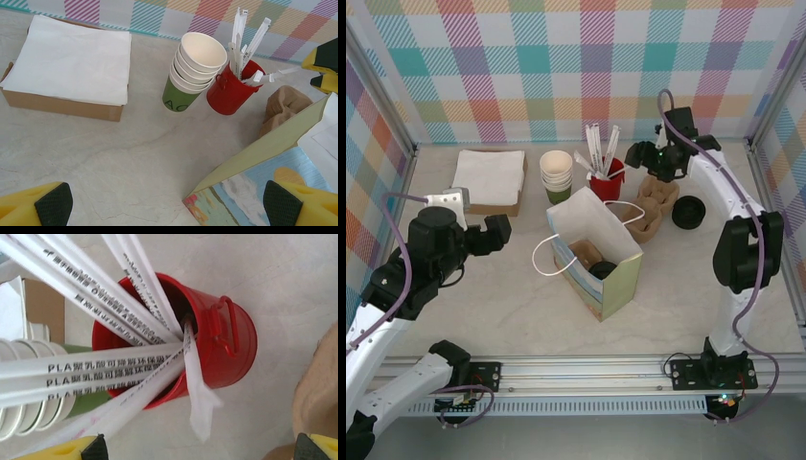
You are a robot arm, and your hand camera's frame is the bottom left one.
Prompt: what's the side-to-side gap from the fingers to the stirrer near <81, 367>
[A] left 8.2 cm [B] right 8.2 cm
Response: A

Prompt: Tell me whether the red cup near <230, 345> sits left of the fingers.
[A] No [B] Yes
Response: A

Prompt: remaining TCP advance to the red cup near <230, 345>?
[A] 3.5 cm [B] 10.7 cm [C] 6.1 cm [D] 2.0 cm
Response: B

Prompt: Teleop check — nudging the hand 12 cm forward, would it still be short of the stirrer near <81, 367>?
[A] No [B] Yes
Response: A

